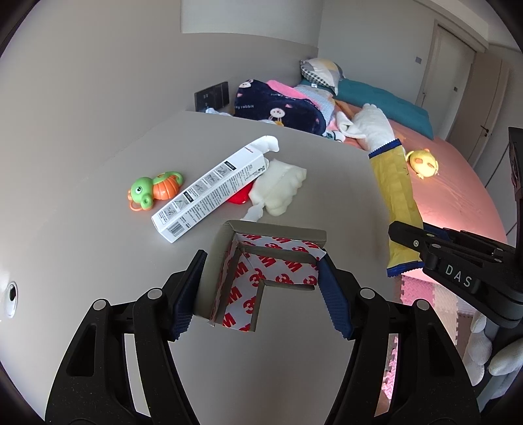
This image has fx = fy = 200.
Query: quick one: x, y, z of the green-and-orange turtle toy from the camera in inches? axes x right, y down, z forward.
Result: -4.8, -1.1, 9.0
